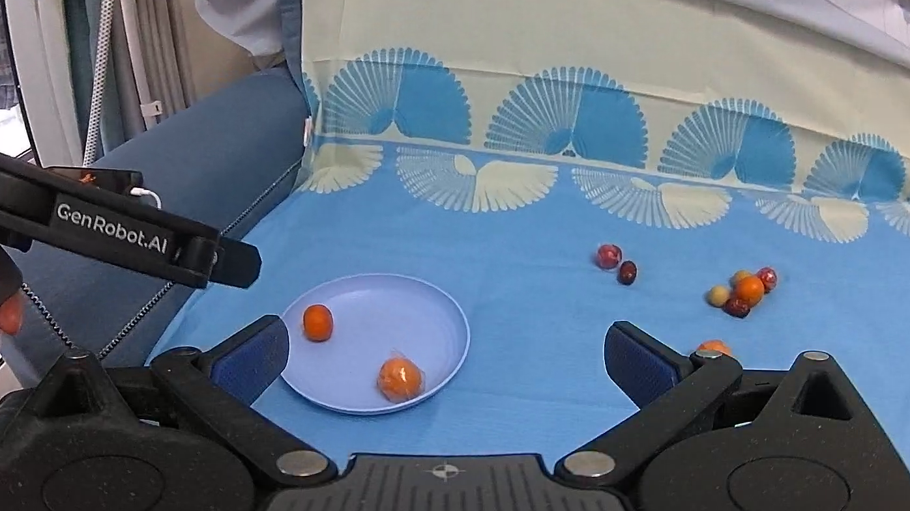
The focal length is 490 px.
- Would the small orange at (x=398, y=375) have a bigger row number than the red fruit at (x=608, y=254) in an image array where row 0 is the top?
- Yes.
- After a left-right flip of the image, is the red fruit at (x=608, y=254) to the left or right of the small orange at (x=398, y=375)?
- Left.
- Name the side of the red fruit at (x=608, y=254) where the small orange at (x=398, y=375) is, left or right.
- Left.
